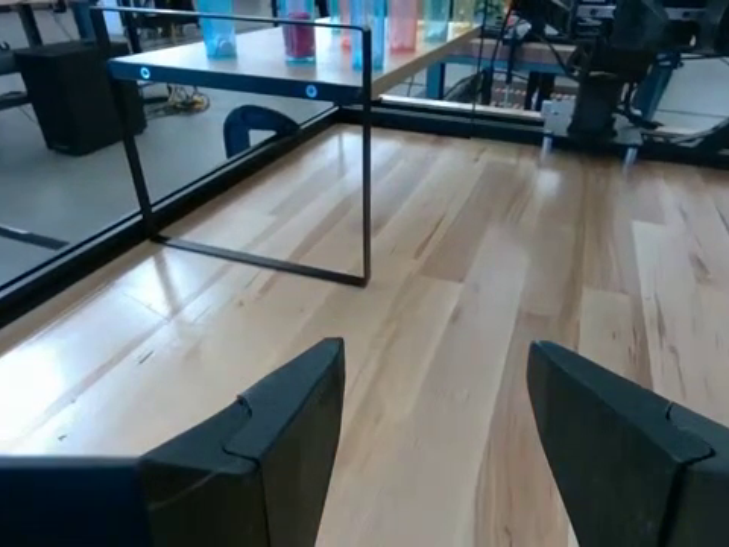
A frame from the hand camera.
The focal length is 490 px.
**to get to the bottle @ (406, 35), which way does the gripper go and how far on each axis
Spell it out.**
left by one centimetre, then up by eleven centimetres, then forward by thirty-seven centimetres

